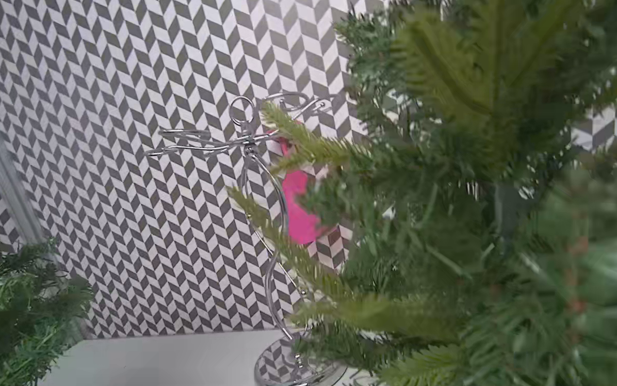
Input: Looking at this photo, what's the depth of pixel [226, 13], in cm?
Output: 53.6
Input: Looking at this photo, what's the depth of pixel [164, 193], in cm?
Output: 63.5
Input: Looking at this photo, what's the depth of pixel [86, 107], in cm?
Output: 63.2
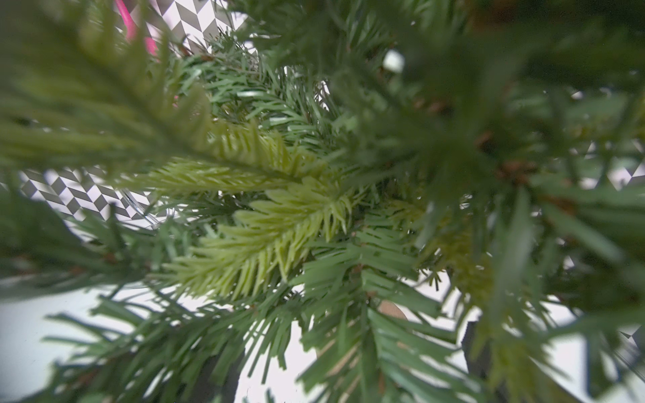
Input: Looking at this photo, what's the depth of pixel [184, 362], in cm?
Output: 7.1
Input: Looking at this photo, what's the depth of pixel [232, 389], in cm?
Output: 8.7
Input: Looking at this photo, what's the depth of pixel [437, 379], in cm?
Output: 6.9
